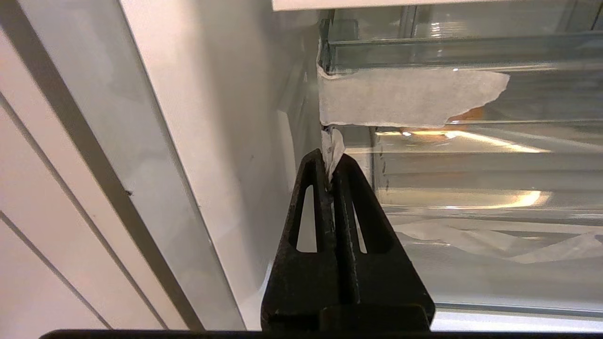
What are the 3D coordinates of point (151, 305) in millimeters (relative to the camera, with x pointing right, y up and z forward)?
(-107, -96, 215)

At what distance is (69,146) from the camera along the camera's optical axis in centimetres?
13.6

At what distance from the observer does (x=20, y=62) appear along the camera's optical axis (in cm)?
11.5

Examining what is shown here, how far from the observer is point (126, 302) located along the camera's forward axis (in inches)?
8.47

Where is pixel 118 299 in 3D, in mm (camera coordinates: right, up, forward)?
(-130, -91, 214)

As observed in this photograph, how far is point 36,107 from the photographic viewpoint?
125 mm

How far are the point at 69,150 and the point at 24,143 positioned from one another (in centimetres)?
1.9

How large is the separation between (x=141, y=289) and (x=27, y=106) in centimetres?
13.2

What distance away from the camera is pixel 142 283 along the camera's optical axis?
200mm

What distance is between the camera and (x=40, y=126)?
131 mm

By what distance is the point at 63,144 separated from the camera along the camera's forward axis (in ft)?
0.443

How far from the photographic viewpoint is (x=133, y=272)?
193 millimetres
